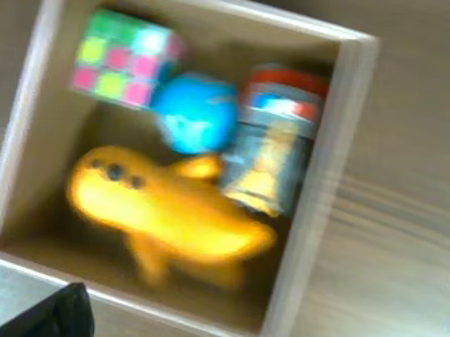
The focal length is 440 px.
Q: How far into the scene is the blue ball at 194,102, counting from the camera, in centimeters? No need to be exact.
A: approximately 29 centimeters
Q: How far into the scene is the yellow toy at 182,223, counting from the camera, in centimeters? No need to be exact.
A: approximately 28 centimeters
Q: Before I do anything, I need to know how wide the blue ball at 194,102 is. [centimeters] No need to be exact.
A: approximately 5 centimeters
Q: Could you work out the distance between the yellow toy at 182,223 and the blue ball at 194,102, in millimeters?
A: approximately 80 millimeters
